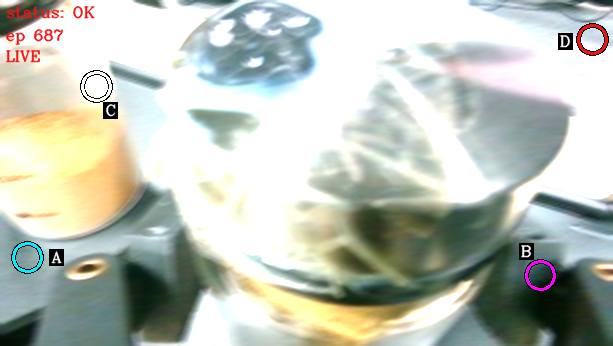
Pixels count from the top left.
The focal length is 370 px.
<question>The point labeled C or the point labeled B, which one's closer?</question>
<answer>The point labeled B is closer to the camera.</answer>
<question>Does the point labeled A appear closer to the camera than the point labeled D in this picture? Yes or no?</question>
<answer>yes</answer>
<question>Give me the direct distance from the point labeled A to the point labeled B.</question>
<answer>Roughly 17.9 centimetres in a straight line.</answer>
